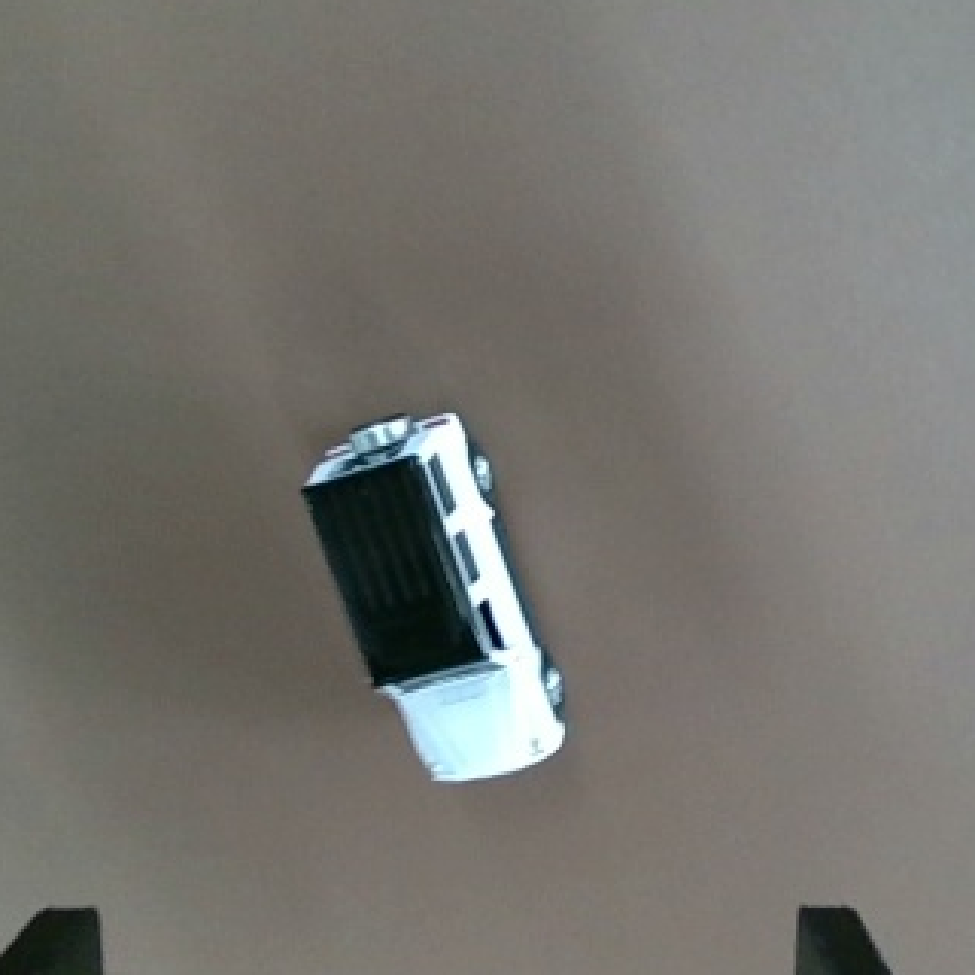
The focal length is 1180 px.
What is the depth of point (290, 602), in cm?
43.6
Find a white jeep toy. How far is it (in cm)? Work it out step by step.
Position in the image: (399, 499)
Edges: (378, 422), (495, 774)
Span in pixels = √((495 - 378)² + (774 - 422)²) = 371 px
Physical span ≈ 12.5 cm
Distance = focal length · physical span / span in pixels = 1180 · 12.5 / 371 = 39.8 cm
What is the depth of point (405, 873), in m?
0.452
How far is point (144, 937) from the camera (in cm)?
48.4
